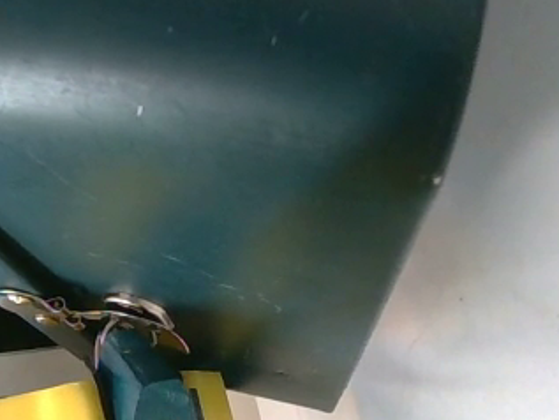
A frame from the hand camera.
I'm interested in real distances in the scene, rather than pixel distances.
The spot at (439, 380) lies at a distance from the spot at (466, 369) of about 2.5cm.
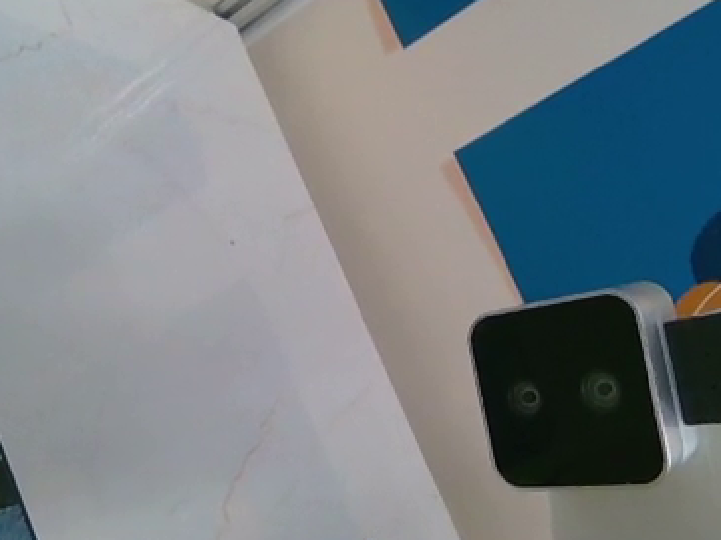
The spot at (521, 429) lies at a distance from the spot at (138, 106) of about 44.7cm.
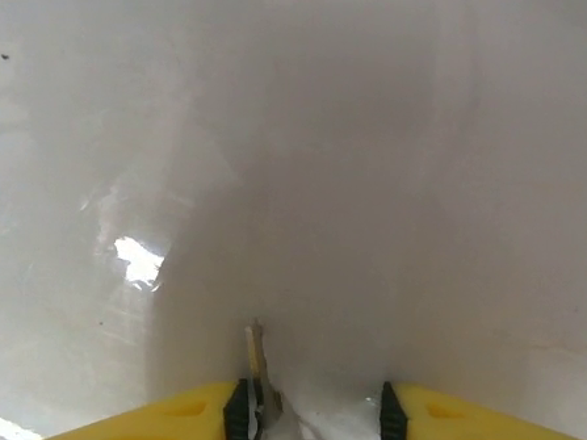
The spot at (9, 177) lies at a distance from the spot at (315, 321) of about 5.5cm.
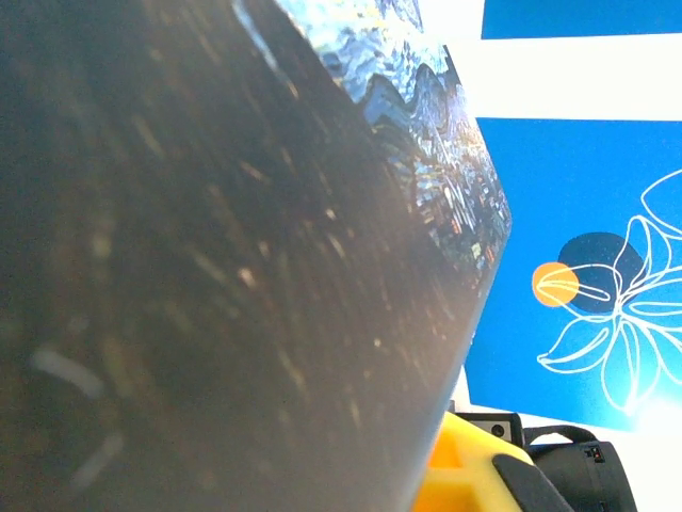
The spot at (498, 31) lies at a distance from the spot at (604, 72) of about 15.5cm.
